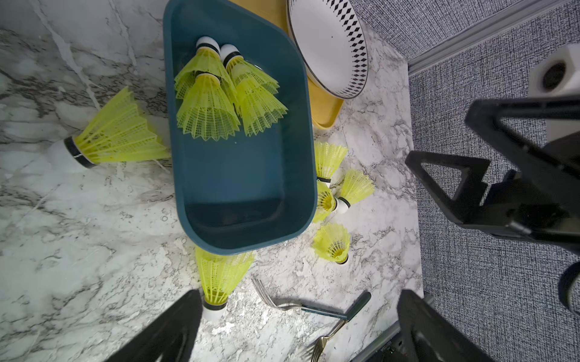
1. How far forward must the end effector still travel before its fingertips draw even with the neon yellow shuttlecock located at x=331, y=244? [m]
Around 0.197 m
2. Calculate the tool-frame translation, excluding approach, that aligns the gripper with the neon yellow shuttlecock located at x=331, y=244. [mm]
59 mm to the right, 148 mm down
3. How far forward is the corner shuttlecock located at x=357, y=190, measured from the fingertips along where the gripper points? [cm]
Around 27.0 cm
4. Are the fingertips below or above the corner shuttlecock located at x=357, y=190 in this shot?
Below
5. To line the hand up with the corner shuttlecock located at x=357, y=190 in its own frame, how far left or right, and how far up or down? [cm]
11.5 cm to the right, 9.2 cm down
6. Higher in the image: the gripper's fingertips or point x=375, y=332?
The gripper's fingertips
